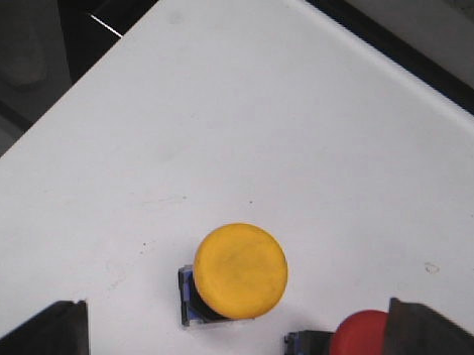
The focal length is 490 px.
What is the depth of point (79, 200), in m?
0.27
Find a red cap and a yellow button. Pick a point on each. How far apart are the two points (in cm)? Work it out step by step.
Red cap: at (358, 338), depth ≈ 19.9 cm
Yellow button: at (240, 261), depth ≈ 19.7 cm
Difference across the image ≈ 5.7 cm
Depth difference = 19.9 − 19.7 = 0.2 cm
Total distance = √(difference across the image² + depth difference²) = √(5.7² + 0.2²) = 5.7 cm
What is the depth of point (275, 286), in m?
0.20
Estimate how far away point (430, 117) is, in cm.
34.1
